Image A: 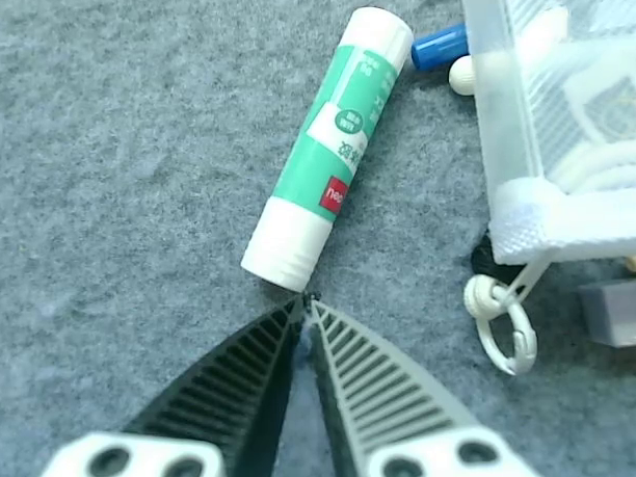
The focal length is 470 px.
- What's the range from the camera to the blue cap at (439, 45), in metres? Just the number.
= 0.136
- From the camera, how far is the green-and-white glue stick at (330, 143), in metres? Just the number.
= 0.125
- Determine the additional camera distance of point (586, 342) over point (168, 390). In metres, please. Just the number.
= 0.035
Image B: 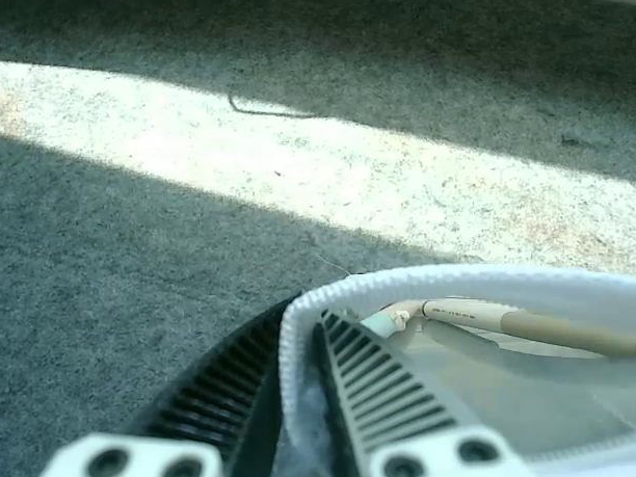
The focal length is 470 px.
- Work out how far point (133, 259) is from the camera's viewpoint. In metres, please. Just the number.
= 0.306
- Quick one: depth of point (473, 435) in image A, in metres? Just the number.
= 0.073
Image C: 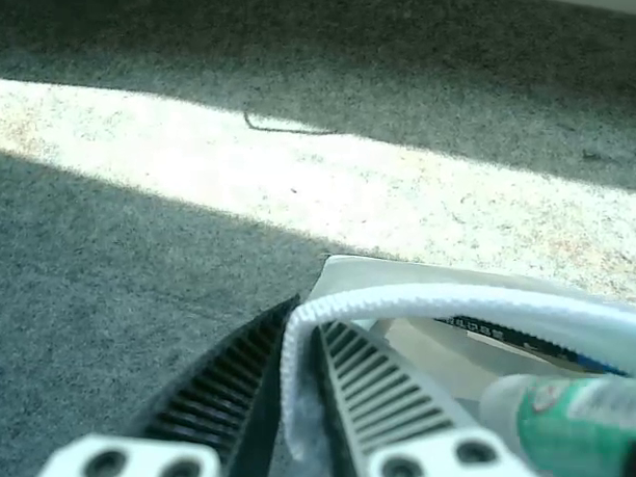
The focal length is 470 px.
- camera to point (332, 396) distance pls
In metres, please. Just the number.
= 0.101
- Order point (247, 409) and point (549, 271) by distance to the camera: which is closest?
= point (247, 409)
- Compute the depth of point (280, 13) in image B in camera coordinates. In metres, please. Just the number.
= 0.363
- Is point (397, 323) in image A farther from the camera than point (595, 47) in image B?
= No
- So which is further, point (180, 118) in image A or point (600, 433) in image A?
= point (180, 118) in image A
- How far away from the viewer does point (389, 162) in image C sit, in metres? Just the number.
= 0.315
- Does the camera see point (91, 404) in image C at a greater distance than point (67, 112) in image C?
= No
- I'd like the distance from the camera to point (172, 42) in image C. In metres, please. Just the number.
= 0.342
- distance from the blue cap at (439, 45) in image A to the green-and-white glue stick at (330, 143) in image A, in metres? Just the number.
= 0.046
